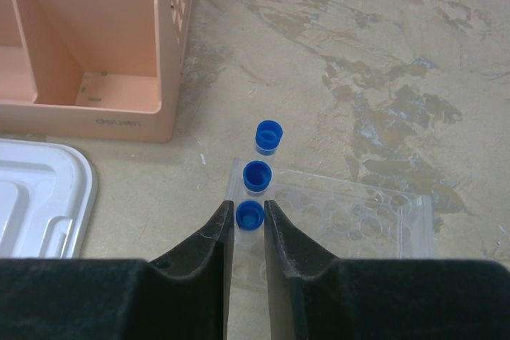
1. What is the forward (approach-axis) distance from the jaw tips to the orange divided organizer at (64, 66) (cm)? Answer in a sentence.
The forward distance from the fingertips along the gripper's axis to the orange divided organizer at (64, 66) is 12.2 cm.
2. how much to nudge the hand left or right for the orange divided organizer at (64, 66)
Report lengths in cm. Answer in a sentence.
The lateral move that lines the hand up with the orange divided organizer at (64, 66) is 13.8 cm left.
